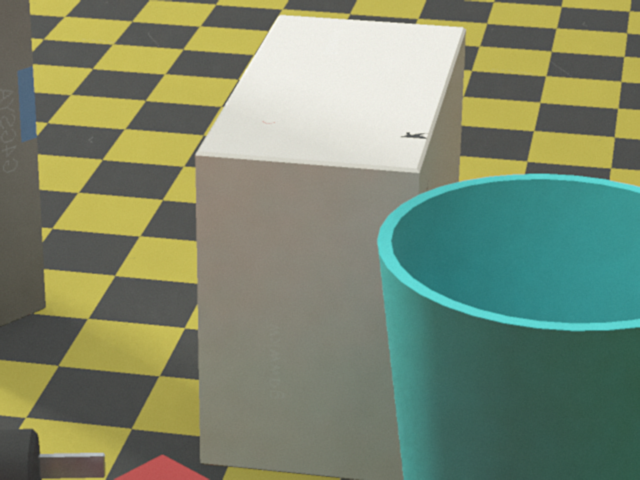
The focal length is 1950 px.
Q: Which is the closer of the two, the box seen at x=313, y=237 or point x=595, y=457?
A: I'd say point x=595, y=457.
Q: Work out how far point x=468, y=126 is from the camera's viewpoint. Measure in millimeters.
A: Looks like 746 mm.
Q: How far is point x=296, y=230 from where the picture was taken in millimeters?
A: 489 mm or so.
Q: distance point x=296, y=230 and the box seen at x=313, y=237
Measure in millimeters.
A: The distance is about 5 mm.
